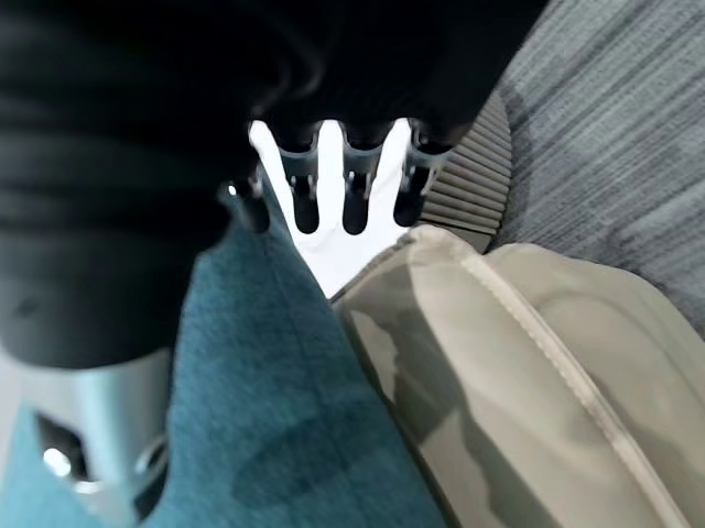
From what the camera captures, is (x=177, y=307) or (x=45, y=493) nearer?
(x=177, y=307)

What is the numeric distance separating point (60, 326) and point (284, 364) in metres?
0.07

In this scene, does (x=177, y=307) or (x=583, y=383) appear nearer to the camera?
(x=177, y=307)

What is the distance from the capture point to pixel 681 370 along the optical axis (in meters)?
0.24

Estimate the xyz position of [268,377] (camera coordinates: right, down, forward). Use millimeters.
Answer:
(-22, 32, 115)

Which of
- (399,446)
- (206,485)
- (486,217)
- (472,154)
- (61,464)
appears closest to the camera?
(61,464)

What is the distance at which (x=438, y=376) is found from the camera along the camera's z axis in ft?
0.45

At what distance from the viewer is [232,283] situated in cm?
13.4

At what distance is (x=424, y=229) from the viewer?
17.1cm

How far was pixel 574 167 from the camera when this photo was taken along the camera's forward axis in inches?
18.98

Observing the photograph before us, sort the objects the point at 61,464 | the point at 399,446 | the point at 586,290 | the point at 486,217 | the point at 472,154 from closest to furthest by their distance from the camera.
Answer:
the point at 61,464
the point at 399,446
the point at 586,290
the point at 472,154
the point at 486,217

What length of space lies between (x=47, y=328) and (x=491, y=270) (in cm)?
15.1

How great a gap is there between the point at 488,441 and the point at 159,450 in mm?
108

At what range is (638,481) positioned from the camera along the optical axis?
0.371 ft

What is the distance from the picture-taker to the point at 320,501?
0.317ft

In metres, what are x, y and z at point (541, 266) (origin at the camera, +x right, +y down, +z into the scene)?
(0.124, -0.008, 0.210)

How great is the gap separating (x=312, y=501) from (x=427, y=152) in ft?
0.35

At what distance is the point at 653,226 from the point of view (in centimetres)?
41.9

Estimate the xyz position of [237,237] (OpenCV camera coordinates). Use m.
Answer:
(-0.042, -0.019, 0.148)

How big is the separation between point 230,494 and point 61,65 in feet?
0.32

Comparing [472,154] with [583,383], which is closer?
[583,383]

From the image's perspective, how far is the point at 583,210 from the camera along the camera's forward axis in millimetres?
477

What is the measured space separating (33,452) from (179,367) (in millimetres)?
45
